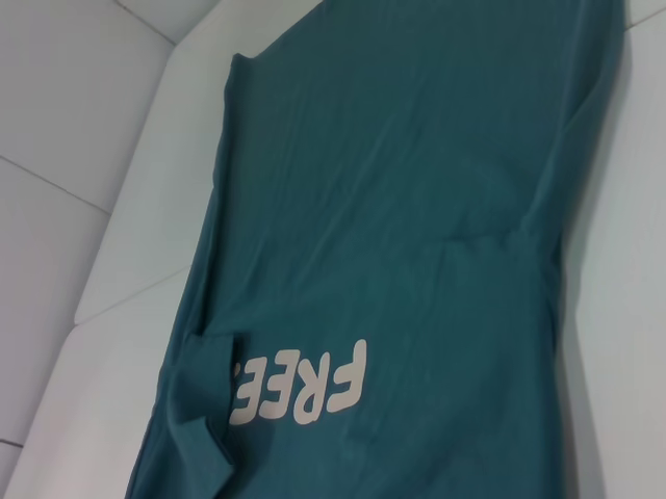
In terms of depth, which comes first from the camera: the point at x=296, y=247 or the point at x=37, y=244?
In the depth comparison of the point at x=296, y=247 and the point at x=37, y=244, the closer one is the point at x=296, y=247.

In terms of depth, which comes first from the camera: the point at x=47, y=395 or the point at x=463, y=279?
In the depth comparison of the point at x=47, y=395 and the point at x=463, y=279, the closer one is the point at x=463, y=279.

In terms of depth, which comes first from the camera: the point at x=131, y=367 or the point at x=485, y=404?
In the depth comparison of the point at x=131, y=367 and the point at x=485, y=404, the closer one is the point at x=485, y=404.

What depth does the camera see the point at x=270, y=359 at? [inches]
The camera sees the point at x=270, y=359 at a depth of 19.2 inches.

